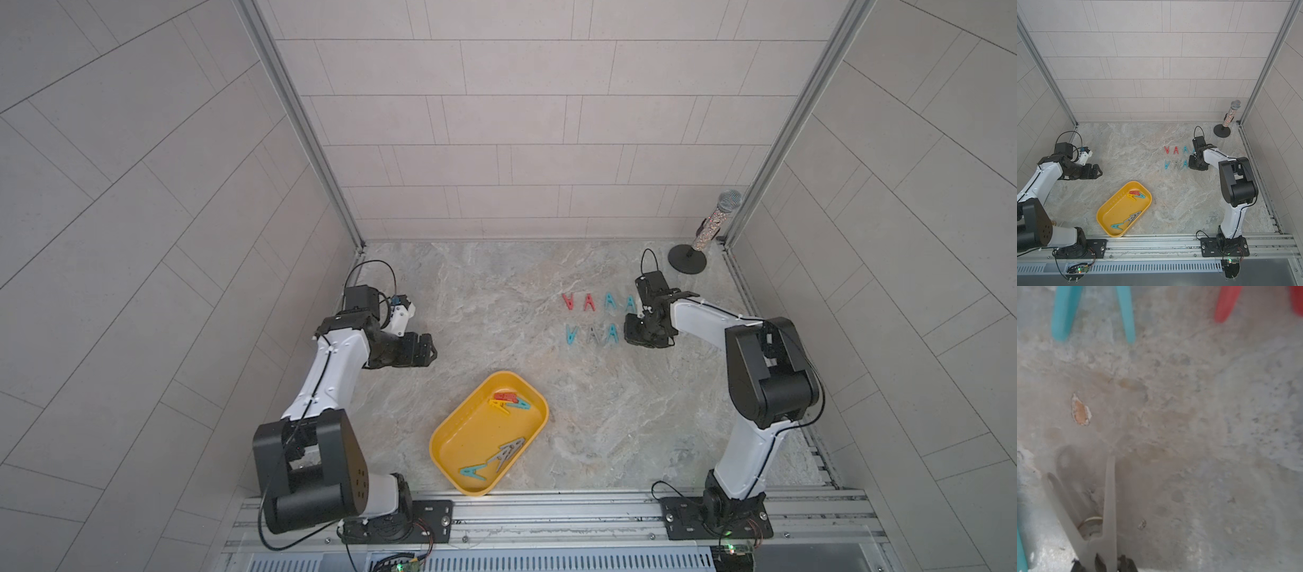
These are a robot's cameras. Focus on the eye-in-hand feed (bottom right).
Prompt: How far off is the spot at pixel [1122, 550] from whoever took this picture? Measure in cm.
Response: 9.6 centimetres

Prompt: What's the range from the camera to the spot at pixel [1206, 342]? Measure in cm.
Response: 9.0 centimetres

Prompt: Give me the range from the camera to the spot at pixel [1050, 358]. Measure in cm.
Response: 8.3 centimetres

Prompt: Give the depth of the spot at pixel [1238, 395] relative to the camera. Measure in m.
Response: 0.094 metres

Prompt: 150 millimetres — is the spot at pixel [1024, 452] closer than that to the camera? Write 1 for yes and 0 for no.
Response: 1

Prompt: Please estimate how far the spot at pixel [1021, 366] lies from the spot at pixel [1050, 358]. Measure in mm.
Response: 13 millimetres

